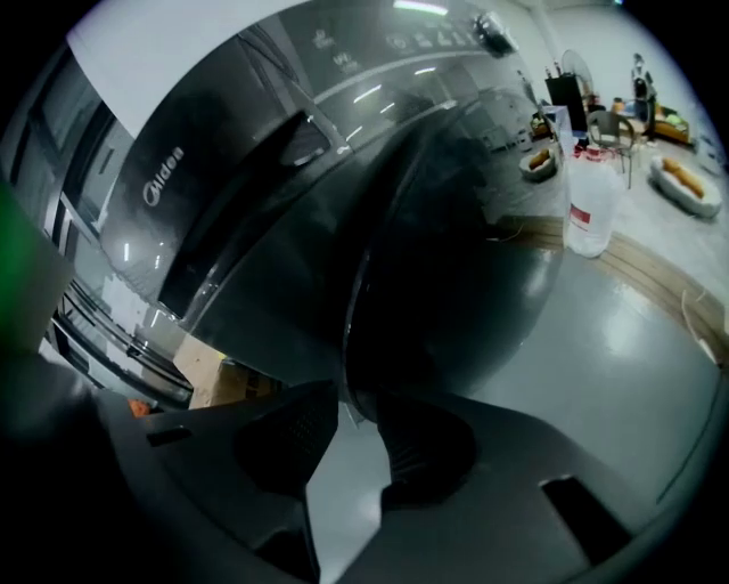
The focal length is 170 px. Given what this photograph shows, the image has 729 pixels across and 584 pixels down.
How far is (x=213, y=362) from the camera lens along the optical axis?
29.65 inches

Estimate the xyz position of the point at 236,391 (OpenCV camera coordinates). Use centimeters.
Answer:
(-63.3, 49.6, 70.3)

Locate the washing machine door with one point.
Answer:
(287, 268)

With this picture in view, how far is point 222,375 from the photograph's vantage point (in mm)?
703

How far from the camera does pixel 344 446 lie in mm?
616

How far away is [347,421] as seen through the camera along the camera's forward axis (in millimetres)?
687

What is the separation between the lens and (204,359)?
75.2 centimetres

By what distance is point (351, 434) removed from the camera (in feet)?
2.101

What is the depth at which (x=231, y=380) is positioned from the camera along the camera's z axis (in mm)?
717

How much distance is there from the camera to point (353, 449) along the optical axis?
58.9 cm

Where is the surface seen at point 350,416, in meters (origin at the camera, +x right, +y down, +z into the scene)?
(-0.045, 0.558, 0.693)
